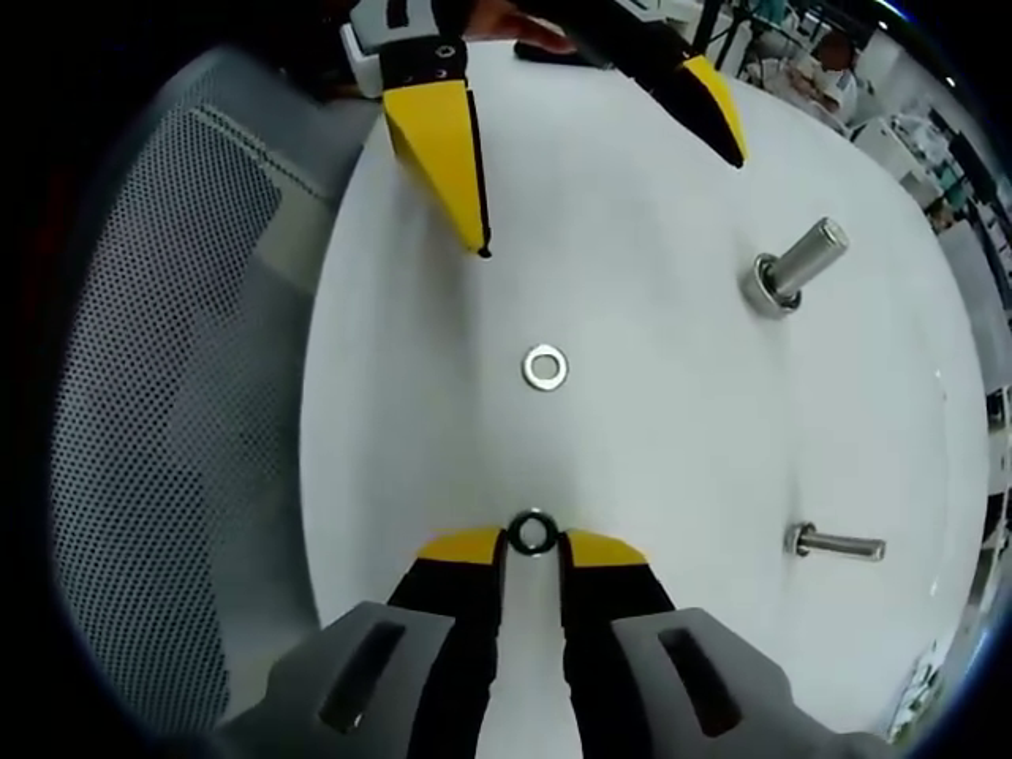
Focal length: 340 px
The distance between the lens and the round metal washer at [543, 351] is 14 centimeters.
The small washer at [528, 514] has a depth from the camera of 12 centimeters.
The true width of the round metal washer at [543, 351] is 2 centimeters.
